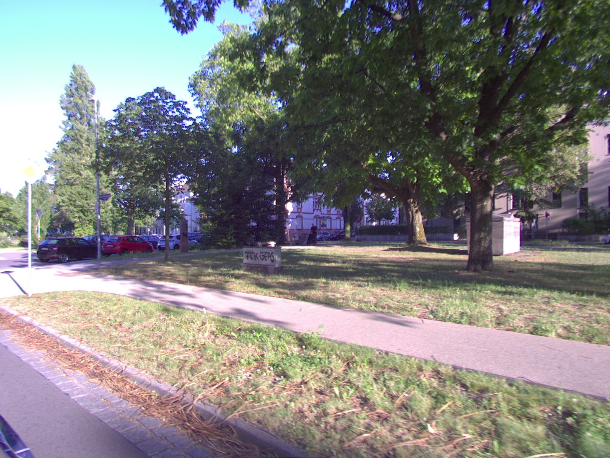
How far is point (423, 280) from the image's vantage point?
28.2 ft

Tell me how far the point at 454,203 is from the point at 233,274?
40814mm

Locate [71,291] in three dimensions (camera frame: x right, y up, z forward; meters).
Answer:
(-5.53, -1.42, 8.81)

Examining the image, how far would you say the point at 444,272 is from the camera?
9.63 meters

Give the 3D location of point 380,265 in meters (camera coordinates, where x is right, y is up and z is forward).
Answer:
(2.34, -1.11, 11.96)

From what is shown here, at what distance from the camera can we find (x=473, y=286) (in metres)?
7.67

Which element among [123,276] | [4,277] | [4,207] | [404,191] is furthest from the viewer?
[4,207]

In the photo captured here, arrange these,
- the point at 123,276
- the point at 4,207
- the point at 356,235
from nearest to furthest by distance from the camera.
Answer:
the point at 123,276, the point at 356,235, the point at 4,207

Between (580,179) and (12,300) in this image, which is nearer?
(12,300)

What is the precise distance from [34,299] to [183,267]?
5267mm

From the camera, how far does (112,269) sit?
523 inches

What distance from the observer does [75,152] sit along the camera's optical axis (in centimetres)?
4342

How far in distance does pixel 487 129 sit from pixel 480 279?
3.14 metres

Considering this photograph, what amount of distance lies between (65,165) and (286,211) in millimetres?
29260

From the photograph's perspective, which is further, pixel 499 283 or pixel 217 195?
pixel 217 195

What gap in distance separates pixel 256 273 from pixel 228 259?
5.75 meters

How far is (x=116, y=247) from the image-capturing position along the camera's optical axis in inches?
1005

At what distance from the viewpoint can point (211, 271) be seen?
37.7 ft

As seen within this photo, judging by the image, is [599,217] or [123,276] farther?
[599,217]

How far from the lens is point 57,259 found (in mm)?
21321

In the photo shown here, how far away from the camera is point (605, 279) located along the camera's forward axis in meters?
8.47

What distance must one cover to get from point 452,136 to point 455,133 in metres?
0.07

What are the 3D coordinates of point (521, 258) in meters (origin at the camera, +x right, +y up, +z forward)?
(7.84, -1.04, 14.04)
